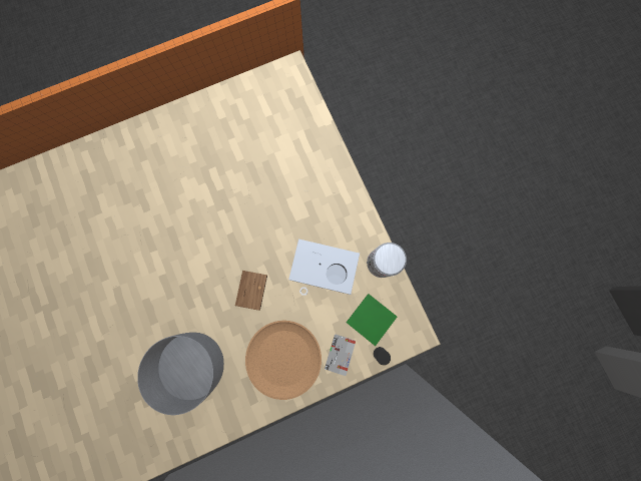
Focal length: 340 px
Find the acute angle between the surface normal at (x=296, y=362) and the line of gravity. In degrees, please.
0

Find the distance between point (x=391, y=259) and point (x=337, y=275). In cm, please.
15.2

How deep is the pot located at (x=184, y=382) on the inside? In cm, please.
8.6

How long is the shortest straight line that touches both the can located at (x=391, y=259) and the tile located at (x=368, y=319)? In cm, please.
4.6

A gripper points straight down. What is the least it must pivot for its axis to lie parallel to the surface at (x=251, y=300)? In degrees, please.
89

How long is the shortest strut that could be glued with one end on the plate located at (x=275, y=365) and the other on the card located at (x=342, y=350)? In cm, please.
1.8

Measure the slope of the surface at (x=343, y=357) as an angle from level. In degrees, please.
0

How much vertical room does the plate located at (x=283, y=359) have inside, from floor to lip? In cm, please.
1.3

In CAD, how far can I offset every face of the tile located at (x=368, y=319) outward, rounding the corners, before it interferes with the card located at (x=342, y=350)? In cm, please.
2.0

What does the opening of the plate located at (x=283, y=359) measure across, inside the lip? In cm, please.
17.2

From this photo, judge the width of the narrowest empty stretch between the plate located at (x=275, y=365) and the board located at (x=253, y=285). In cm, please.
3.8

